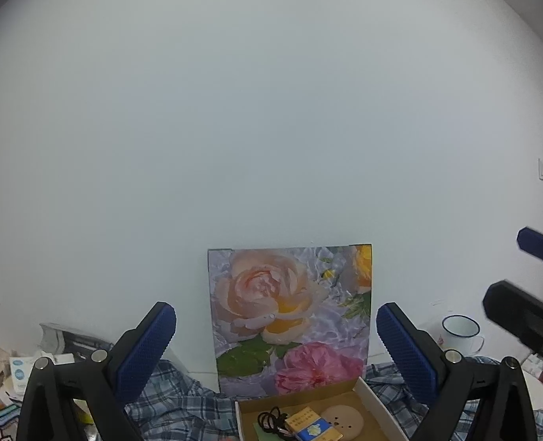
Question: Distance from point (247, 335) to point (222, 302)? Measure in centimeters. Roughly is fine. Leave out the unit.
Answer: 8

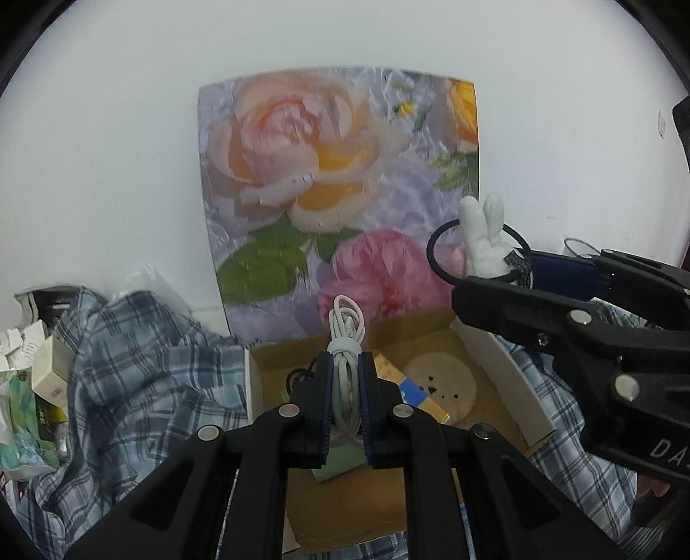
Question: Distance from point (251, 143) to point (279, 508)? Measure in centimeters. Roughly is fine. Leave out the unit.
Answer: 27

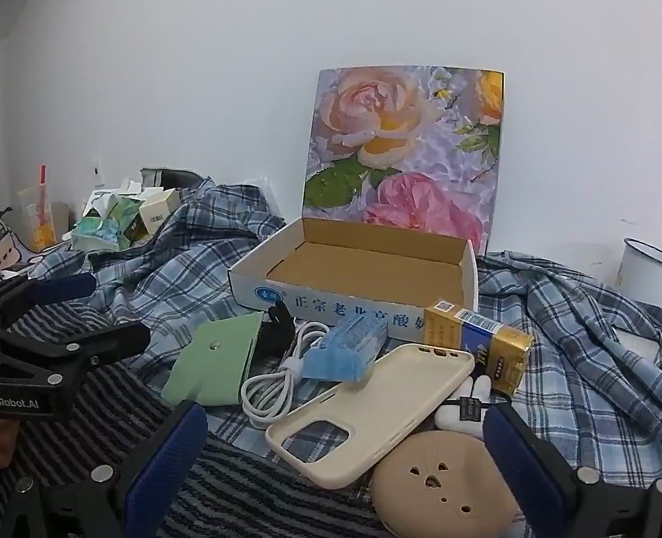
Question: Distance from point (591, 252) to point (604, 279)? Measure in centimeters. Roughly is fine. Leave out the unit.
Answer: 6

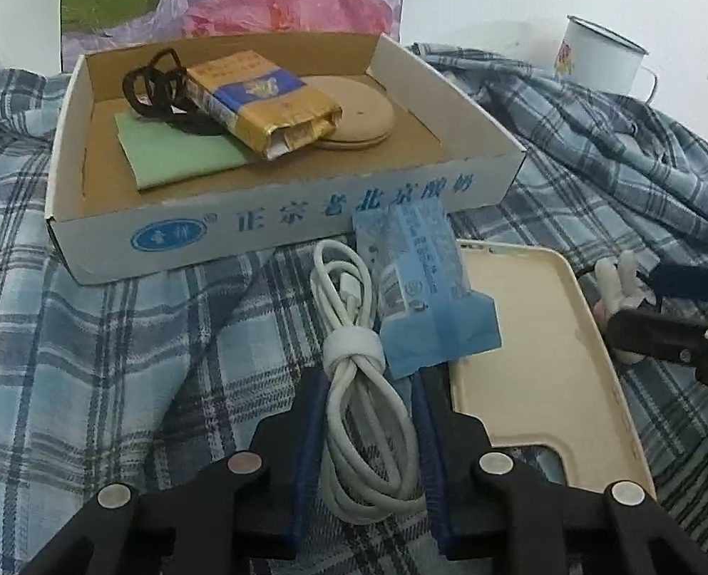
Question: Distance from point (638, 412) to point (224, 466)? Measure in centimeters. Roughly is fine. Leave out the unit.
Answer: 18

